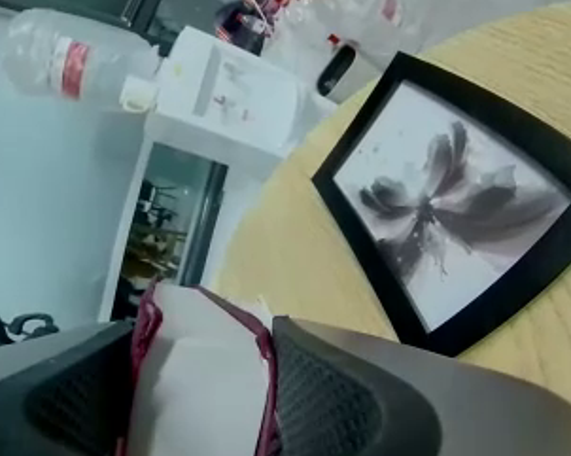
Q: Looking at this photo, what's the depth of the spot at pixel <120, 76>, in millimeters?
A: Approximately 609 mm.
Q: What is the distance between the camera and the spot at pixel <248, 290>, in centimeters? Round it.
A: I'd say 27 cm.
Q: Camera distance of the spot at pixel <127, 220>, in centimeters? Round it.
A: 117 cm or so.
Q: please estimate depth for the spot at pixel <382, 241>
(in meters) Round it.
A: 0.17 m.
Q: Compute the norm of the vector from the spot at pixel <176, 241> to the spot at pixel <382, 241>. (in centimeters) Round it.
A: Roughly 139 cm in a straight line.
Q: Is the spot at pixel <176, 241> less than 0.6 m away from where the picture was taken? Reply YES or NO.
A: NO.
